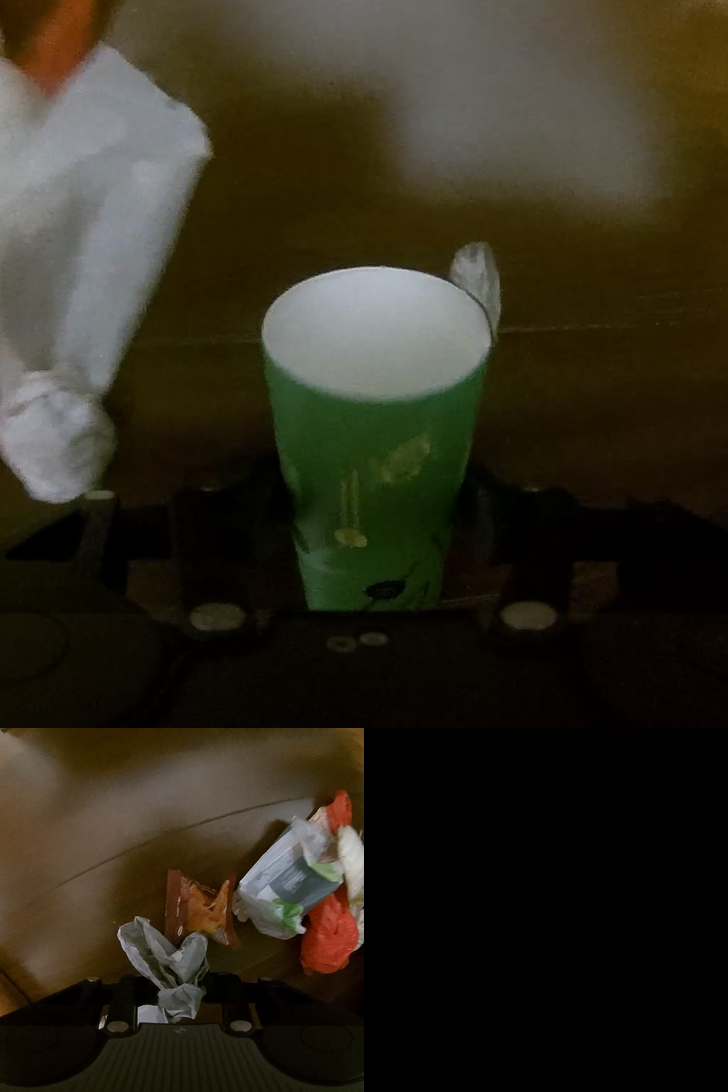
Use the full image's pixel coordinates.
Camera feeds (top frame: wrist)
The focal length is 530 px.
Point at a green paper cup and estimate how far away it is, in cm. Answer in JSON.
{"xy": [380, 427], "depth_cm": 8.7}
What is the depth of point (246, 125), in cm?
13.8
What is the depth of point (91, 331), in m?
0.140
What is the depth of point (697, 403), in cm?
19.6
